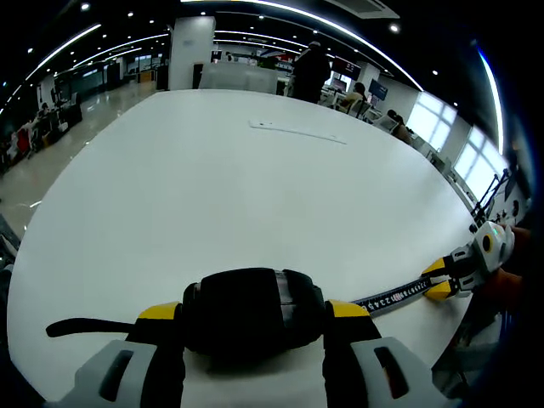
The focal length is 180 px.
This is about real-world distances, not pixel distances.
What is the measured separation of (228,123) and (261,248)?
0.35 meters

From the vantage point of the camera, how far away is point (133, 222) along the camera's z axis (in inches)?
6.79

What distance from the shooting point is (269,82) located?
2.866 feet

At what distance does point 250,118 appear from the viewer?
456 mm

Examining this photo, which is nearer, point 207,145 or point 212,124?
point 207,145

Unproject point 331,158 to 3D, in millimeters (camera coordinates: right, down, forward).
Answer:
(159, -131, 376)

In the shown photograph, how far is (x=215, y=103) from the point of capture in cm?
53.5

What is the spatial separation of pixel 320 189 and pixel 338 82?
410.2 cm

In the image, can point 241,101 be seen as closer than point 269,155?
No

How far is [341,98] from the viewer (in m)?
2.67

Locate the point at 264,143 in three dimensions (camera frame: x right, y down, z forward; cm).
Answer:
(0.5, -15.2, 35.6)

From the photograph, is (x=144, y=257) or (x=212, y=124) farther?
(x=212, y=124)

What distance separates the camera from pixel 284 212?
22.8cm

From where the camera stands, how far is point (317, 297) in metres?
0.09

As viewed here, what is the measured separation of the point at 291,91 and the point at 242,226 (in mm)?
3371

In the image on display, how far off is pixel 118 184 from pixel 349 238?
0.34 meters

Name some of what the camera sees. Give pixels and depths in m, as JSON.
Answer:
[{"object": "tape measure", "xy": [256, 326], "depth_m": 0.068}]

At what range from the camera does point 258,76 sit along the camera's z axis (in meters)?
0.84
